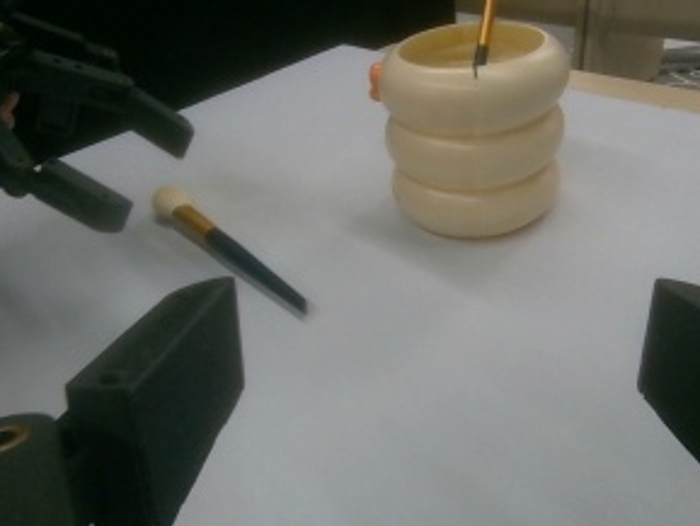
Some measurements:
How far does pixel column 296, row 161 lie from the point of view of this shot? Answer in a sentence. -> In camera coordinates, pixel column 296, row 161 has a depth of 42.1 centimeters.
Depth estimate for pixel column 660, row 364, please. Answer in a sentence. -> From the lens, pixel column 660, row 364 is about 8.8 centimeters away.
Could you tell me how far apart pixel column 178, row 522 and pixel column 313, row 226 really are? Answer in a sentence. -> The direct distance between pixel column 178, row 522 and pixel column 313, row 226 works out to 19.3 centimeters.
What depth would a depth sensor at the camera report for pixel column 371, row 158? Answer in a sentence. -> The camera is separated from pixel column 371, row 158 by 40.5 centimeters.
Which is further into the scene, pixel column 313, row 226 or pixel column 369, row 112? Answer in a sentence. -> From the camera's viewpoint, the farther of pixel column 313, row 226 and pixel column 369, row 112 is pixel column 369, row 112.
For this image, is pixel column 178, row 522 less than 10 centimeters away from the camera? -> no
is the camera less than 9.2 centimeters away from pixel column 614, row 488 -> no
